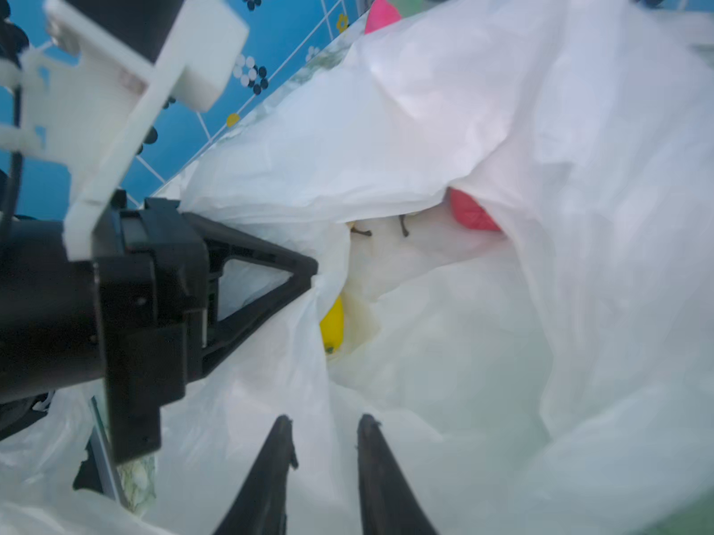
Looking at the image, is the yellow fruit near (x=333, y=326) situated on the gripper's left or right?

right

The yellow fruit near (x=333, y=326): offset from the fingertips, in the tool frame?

right: 1.5 cm, down: 6.8 cm, forward: 13.9 cm

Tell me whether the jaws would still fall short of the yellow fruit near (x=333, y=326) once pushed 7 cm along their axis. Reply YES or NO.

YES

